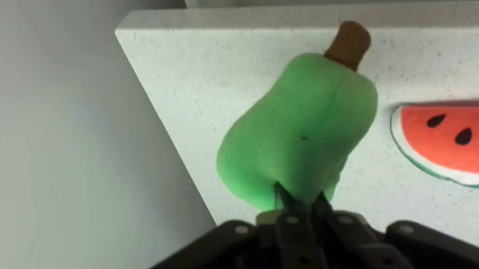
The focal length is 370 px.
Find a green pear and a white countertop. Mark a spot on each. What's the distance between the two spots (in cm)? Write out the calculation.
Green pear: pixel (301, 121), depth ≈ 15.1 cm
White countertop: pixel (186, 77), depth ≈ 32.4 cm
Offset across the image ≈ 8.7 cm
Depth offset = 32.4 - 15.1 = 17.3 cm
Straight-line distance = sqrt(offset across the image^2 + depth offset^2) = sqrt(8.7^2 + 17.3^2) = 19.4 cm
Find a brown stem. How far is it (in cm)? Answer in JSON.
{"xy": [349, 46], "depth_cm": 16.0}
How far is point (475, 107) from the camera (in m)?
0.230
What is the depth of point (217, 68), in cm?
30.0
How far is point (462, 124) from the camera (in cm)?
22.3
